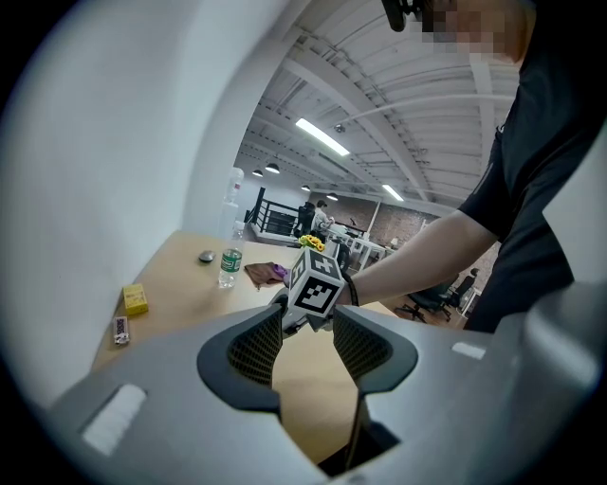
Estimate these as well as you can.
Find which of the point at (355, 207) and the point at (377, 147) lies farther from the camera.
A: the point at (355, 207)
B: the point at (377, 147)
A
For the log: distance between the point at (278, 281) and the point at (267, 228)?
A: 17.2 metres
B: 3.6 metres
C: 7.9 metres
B
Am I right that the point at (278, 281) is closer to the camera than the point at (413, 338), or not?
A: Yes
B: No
B
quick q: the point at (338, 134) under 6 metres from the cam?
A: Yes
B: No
A
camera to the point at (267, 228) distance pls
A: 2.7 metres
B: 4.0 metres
B
